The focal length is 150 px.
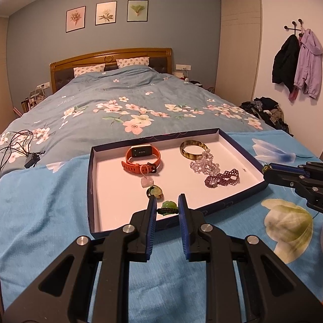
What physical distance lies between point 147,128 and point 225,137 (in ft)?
0.930

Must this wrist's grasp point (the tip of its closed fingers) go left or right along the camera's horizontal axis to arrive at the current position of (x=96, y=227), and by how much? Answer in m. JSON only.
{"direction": "left", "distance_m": 0.088}

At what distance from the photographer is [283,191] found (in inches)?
9.01

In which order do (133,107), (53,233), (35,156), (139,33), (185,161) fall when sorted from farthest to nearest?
(139,33), (133,107), (35,156), (185,161), (53,233)

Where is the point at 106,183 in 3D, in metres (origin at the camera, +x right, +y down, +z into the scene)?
(-0.093, 0.037, 0.248)

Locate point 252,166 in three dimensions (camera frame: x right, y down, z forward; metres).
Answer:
(0.182, 0.011, 0.267)

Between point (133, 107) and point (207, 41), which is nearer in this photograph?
point (133, 107)

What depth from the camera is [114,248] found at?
0.063 meters

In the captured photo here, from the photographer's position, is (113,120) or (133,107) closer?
(113,120)

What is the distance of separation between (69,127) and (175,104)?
24.67 inches

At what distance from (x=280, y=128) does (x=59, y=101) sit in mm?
2065

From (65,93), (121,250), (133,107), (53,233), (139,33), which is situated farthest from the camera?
(139,33)

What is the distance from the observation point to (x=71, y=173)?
25.8cm

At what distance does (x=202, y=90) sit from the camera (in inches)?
45.89

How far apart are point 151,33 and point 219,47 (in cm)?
116.0

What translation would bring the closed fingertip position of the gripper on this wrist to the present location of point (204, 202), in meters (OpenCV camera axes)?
(0.060, 0.029, 0.090)

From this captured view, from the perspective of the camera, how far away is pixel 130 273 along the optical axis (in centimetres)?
13.7

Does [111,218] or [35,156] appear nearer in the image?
[111,218]

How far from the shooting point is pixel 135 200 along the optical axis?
224mm

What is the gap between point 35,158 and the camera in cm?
43.9

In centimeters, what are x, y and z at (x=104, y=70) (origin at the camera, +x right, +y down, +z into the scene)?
(-76.9, -120.3, 166.4)

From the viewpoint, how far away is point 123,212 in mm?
206

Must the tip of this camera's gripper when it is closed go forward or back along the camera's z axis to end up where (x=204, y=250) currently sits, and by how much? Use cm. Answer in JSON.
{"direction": "back", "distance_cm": 6.6}

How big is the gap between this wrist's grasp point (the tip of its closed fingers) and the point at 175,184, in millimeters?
121

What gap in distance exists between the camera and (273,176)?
0.472 feet

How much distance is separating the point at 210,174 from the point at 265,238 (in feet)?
0.490

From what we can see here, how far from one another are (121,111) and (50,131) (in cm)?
40.4
